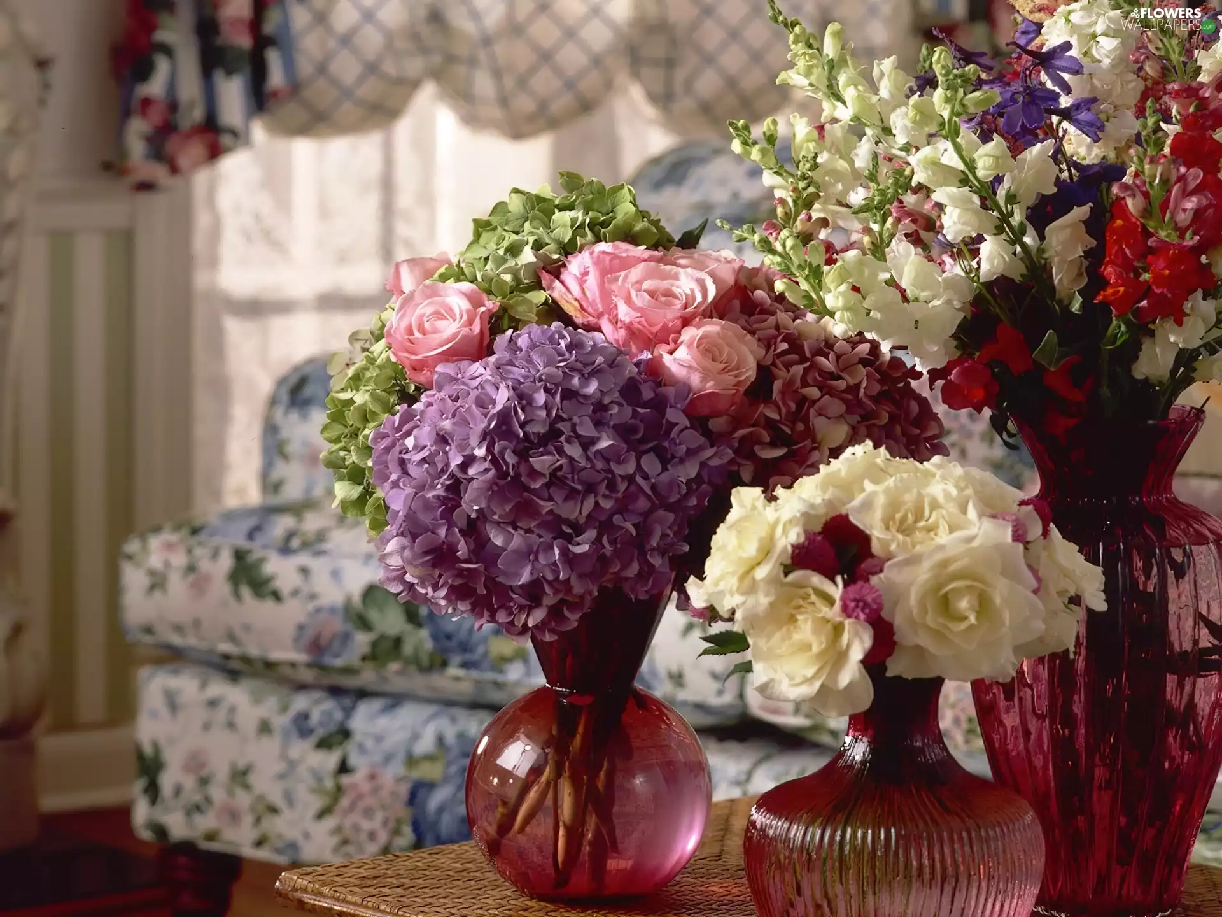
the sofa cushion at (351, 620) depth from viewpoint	2607 mm
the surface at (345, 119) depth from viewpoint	3554 mm
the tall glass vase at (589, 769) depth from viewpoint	1640 mm
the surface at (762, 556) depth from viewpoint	1472 mm
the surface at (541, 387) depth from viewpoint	1555 mm
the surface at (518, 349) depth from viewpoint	1581 mm
